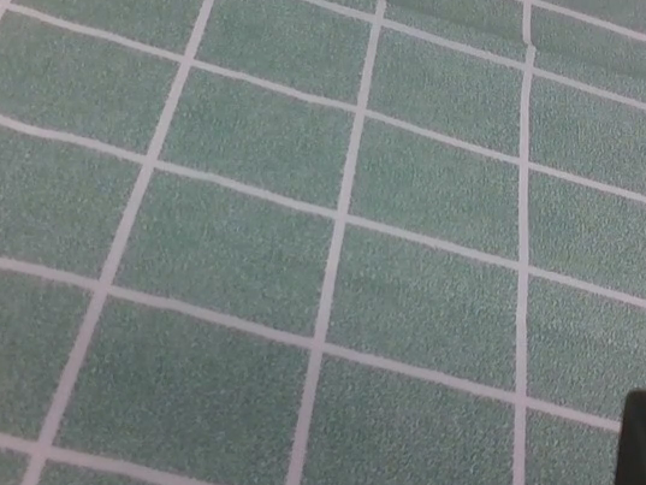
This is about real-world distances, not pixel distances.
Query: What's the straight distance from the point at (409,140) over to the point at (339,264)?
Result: My estimate is 5.2 centimetres.
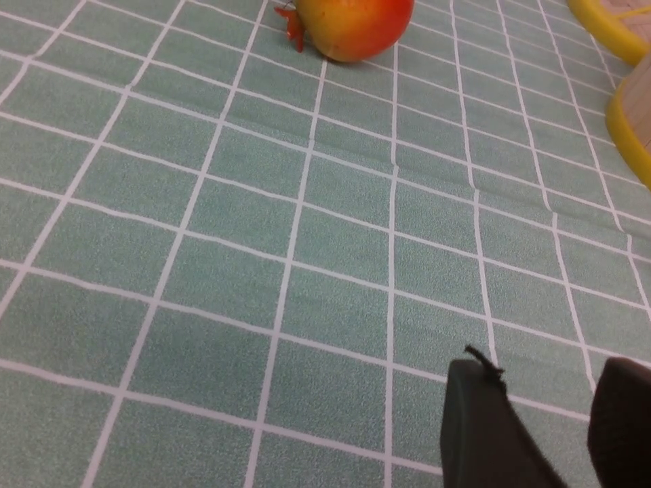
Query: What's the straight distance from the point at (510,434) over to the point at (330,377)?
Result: My estimate is 15.5 centimetres.
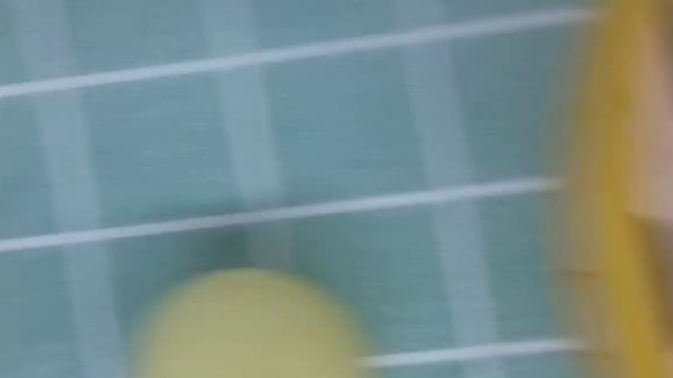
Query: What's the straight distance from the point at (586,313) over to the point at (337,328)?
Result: My estimate is 6.7 centimetres.
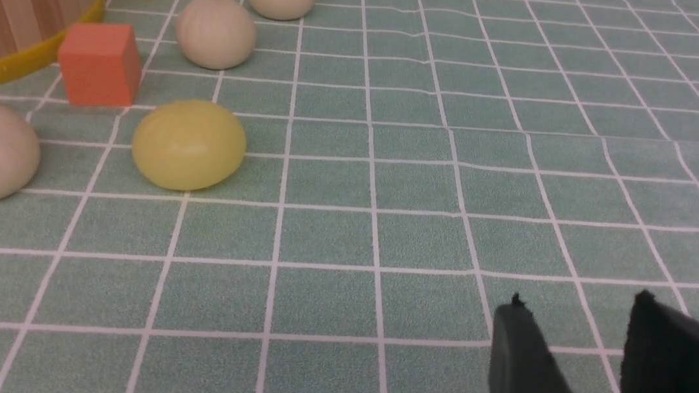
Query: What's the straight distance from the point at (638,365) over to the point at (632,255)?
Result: My estimate is 21.7 centimetres.
